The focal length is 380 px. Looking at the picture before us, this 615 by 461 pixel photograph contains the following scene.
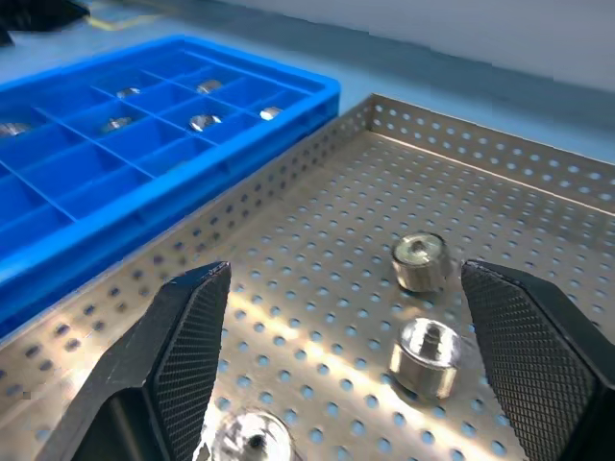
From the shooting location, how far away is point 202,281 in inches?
3.24

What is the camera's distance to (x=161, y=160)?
0.317 meters

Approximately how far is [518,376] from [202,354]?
64 mm

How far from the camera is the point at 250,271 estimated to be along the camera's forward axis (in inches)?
10.36

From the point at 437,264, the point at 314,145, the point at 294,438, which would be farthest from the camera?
the point at 314,145

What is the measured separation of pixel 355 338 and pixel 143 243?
0.496 feet

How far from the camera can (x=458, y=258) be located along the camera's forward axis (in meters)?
0.274

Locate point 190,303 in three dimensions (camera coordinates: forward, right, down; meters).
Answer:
(0.073, -0.021, 0.014)

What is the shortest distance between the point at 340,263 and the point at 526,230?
15.2cm

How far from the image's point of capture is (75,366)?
20.8cm

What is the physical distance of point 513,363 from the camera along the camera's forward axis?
0.077 metres

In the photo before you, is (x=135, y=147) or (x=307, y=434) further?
(x=135, y=147)

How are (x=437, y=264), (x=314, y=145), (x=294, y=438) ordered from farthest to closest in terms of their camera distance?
(x=314, y=145), (x=437, y=264), (x=294, y=438)

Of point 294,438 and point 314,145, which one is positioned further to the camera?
point 314,145

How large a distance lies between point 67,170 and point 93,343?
16.2cm

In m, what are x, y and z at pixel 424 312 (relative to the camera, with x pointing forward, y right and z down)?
(0.240, 0.079, 0.053)

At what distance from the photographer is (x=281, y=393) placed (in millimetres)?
200

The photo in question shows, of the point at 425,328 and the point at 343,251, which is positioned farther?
the point at 343,251

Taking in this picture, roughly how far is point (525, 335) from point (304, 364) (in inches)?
6.16

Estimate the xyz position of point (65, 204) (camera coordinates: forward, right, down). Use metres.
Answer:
(0.263, -0.164, -0.017)

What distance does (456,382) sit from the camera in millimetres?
206

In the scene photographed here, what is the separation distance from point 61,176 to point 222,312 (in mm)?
279

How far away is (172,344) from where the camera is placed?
64 mm
